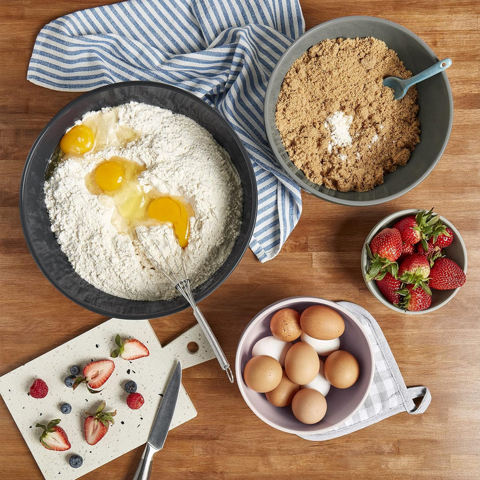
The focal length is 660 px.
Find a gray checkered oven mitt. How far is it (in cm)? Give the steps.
Position in the image: (381, 387)
Edges: (374, 423), (375, 320)
Span in pixels = √((375 - 374)² + (423 - 320)²) = 103 px
Real span ≈ 14.5 cm
Depth = focal length × real span / span in pixels = 660 × 14.5 / 103 = 92.9 cm
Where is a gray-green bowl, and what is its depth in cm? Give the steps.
Position in the image: (428, 106)
Edges: (325, 21), (417, 183)
Span in pixels = √((417 - 325)² + (183 - 21)²) = 186 px
Real span ≈ 23.7 cm
Depth = focal length × real span / span in pixels = 660 × 23.7 / 186 = 84.1 cm
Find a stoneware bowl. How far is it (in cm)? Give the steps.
Position in the image: (41, 218)
Edges: (50, 281), (205, 103)
Span in pixels = √((205 - 50)² + (281 - 103)²) = 236 px
Real span ≈ 30.4 cm
Depth = focal length × real span / span in pixels = 660 × 30.4 / 236 = 85.0 cm
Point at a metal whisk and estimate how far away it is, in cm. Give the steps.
Position in the image: (182, 287)
Edges: (139, 229), (233, 381)
Span in pixels = √((233 - 139)² + (381 - 229)²) = 179 px
Real span ≈ 23.3 cm
Depth = focal length × real span / span in pixels = 660 × 23.3 / 179 = 85.9 cm
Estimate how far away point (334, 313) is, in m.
0.864
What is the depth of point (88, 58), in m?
0.911
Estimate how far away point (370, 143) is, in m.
0.851
